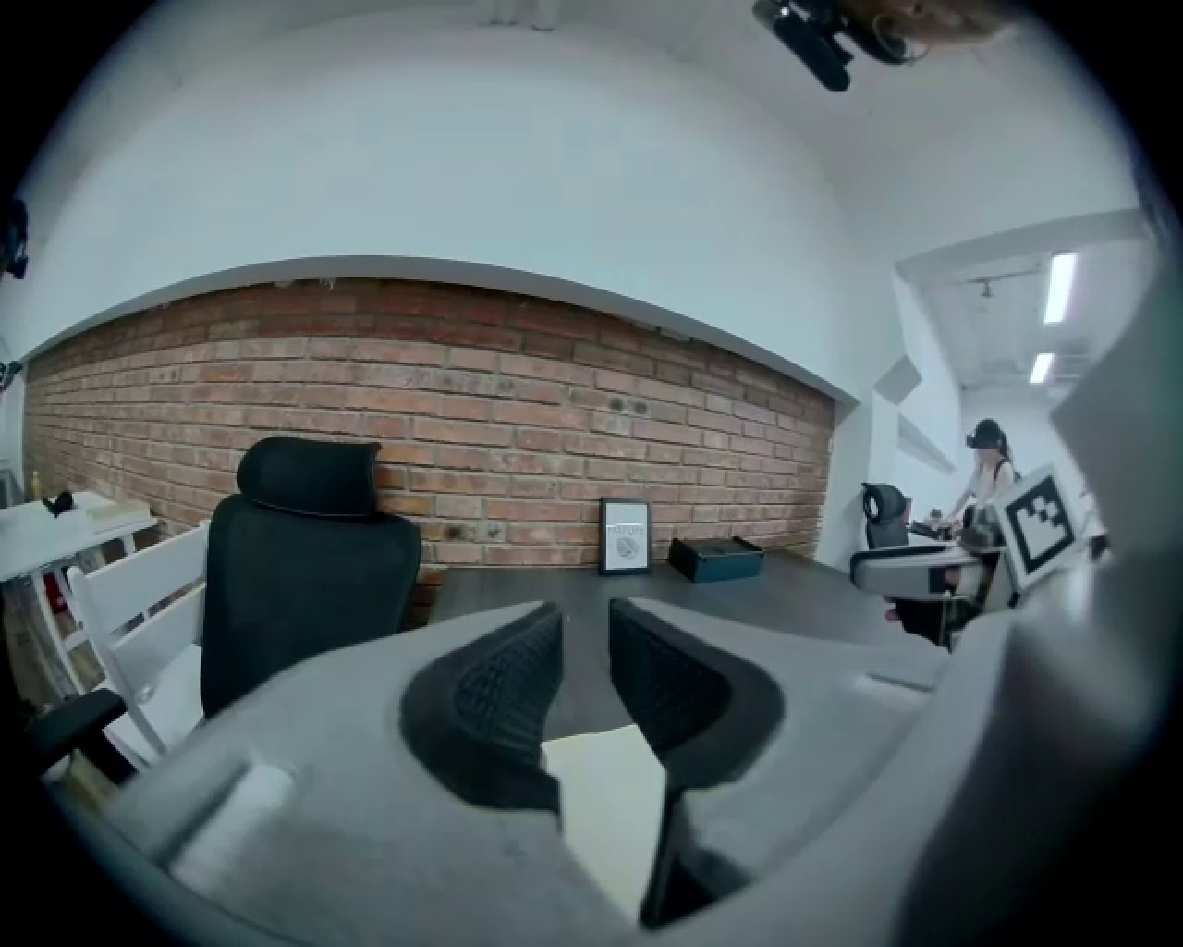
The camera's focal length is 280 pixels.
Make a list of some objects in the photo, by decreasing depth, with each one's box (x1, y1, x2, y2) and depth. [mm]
black framed picture: [599, 498, 652, 575]; 732 mm
dark green box: [669, 538, 765, 583]; 676 mm

